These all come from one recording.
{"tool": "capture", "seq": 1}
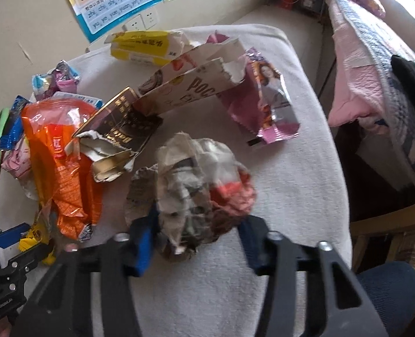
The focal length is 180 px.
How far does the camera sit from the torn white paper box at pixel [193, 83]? 0.120 metres, roughly.
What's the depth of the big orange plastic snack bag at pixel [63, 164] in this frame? About 0.097 metres.
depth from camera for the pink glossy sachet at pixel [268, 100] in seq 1 0.140 metres, roughly.
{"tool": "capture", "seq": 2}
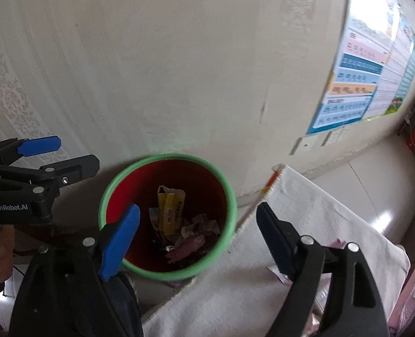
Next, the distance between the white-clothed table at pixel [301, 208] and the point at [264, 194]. Close to 0.082 metres.
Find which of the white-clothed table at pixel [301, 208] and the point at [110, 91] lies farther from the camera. The white-clothed table at pixel [301, 208] lies farther out.
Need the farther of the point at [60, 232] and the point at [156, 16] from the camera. The more distant is the point at [60, 232].
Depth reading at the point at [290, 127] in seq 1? That's 0.142 metres.
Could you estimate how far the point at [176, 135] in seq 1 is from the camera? Approximately 0.097 metres.
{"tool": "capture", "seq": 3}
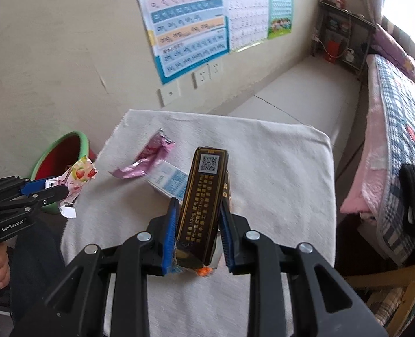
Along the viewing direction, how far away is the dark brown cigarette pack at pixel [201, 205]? Roughly 0.108 metres.
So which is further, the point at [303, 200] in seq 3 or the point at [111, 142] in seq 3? The point at [111, 142] in seq 3, I'd say.
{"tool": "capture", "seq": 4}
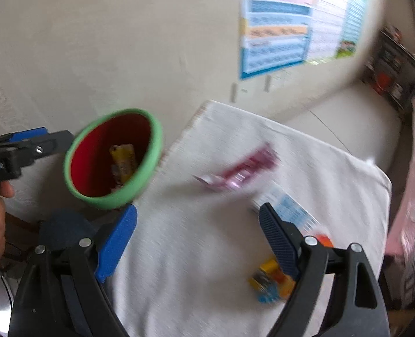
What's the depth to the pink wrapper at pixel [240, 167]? Depth: 0.294 metres.
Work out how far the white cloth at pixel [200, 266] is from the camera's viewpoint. Estimated at 0.247 metres.
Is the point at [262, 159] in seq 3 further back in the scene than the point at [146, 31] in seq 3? no
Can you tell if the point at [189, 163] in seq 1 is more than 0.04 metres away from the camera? yes
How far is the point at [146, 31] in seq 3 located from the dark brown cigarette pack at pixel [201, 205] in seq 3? About 0.570 metres.
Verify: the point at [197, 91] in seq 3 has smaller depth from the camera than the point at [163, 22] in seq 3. no
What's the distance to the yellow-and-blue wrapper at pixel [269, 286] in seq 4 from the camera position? Approximately 0.201 metres.
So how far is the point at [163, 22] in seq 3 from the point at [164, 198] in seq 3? I get 0.543 metres.
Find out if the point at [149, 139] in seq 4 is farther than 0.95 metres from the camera no
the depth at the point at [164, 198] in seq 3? Roughly 0.319 metres from the viewpoint.
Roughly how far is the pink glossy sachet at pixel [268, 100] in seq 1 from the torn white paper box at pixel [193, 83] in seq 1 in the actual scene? I'd say 0.067 metres.
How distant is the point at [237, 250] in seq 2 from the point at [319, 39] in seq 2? I get 0.428 metres.
